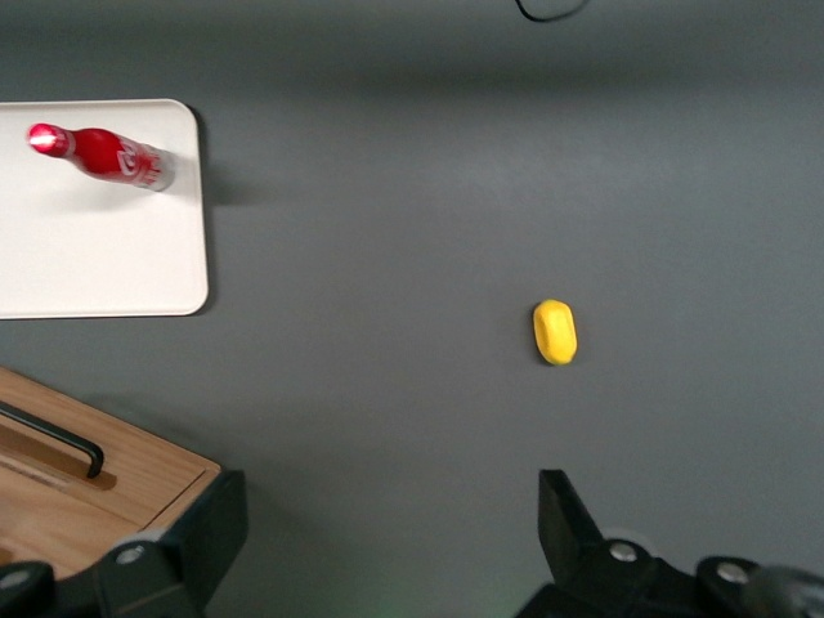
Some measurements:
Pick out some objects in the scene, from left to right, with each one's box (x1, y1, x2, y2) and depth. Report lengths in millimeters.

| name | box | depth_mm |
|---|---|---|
| white tray | [0, 99, 207, 319] | 623 |
| wooden drawer box | [0, 368, 220, 578] | 469 |
| red bottle | [28, 124, 174, 192] | 487 |
| yellow oval object | [533, 300, 577, 364] | 597 |

